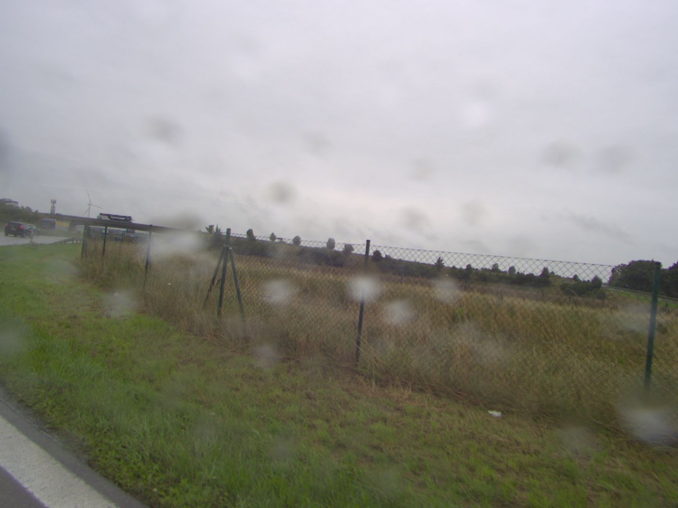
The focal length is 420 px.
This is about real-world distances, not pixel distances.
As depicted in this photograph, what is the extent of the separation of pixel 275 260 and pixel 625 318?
111 ft

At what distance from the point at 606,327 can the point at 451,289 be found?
12.1 m

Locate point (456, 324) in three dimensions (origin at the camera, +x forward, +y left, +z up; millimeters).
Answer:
(28457, -8075, -4681)

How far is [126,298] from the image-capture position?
9.27 meters

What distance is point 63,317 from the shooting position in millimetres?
7430

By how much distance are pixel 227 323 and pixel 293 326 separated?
1.21 m

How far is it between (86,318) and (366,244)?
5486mm

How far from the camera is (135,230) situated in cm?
1050

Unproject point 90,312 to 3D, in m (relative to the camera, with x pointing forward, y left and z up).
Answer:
(7.99, 4.69, -1.07)

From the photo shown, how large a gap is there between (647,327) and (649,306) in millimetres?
12588

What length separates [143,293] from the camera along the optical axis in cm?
922

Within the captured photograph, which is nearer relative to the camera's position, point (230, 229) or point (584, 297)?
point (230, 229)

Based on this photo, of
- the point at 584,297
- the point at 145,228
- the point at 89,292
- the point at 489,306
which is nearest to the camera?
the point at 145,228

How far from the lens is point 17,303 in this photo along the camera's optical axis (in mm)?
8057

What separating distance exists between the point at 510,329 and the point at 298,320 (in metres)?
23.8

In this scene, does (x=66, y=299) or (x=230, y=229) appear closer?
(x=230, y=229)

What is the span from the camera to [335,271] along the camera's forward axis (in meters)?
40.8

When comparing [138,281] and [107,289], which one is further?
[107,289]

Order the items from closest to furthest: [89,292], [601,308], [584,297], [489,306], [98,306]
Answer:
[98,306], [89,292], [489,306], [601,308], [584,297]

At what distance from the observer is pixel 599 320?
95.6 feet

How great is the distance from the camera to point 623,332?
28.1 metres

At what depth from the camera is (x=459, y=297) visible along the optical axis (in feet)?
102

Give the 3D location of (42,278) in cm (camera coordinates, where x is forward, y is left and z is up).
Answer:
(1237, 862, -70)
